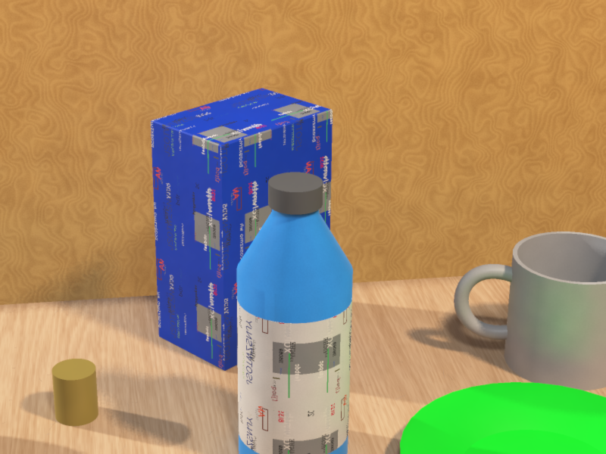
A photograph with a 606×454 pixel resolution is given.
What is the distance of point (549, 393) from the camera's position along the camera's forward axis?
81.4 cm

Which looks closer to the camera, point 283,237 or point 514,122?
point 283,237

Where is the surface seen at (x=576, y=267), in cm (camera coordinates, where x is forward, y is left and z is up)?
(89.7, -18.9, -2.8)

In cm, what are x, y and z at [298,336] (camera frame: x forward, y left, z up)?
(71.1, 0.2, -6.0)

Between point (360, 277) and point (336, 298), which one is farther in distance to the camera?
point (360, 277)

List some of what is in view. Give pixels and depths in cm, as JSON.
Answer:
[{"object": "box", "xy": [223, 204], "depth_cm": 81.7}, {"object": "mug", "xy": [549, 309], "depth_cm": 82.9}]

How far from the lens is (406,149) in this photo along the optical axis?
110.1 centimetres

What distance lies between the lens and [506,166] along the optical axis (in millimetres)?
1122

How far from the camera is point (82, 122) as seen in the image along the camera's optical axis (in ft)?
3.429

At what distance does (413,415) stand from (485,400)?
53 mm

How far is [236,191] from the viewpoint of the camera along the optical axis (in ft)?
2.696

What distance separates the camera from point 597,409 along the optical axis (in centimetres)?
79.9

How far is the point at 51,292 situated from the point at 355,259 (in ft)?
0.863

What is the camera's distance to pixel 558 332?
2.730 feet

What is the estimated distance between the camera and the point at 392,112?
42.72 inches

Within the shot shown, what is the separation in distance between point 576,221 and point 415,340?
0.310 meters

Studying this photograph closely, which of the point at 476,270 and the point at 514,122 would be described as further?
the point at 514,122

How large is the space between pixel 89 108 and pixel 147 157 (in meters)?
0.062
